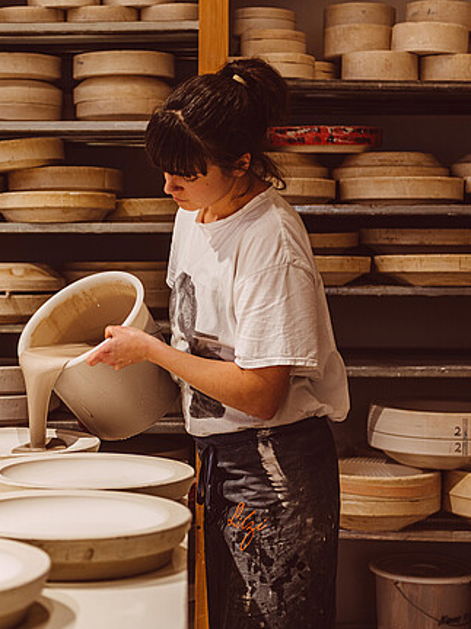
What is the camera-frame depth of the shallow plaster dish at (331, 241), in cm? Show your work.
Edges: (310, 244), (359, 242)
Actual span parallel to the image plane ≈ 14.5 cm
Apparent span = √((359 − 310)² + (244 − 242)²) = 49 px
Focal length ≈ 1040 px
Depth = focal length × actual span / apparent span = 1040 × 14.5 / 49 = 307.8 cm
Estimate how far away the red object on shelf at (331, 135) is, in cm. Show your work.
Edges: (268, 135), (381, 136)
Actual span parallel to the image plane ≈ 33.5 cm
Apparent span = √((381 − 268)² + (136 − 135)²) = 113 px
Depth = focal length × actual span / apparent span = 1040 × 33.5 / 113 = 308.3 cm
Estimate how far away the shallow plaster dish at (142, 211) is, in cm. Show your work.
Edges: (114, 210), (177, 210)
Actual span parallel to the image plane ≈ 18.8 cm
Apparent span = 177 − 114 = 63 px
Depth = focal length × actual span / apparent span = 1040 × 18.8 / 63 = 310.3 cm
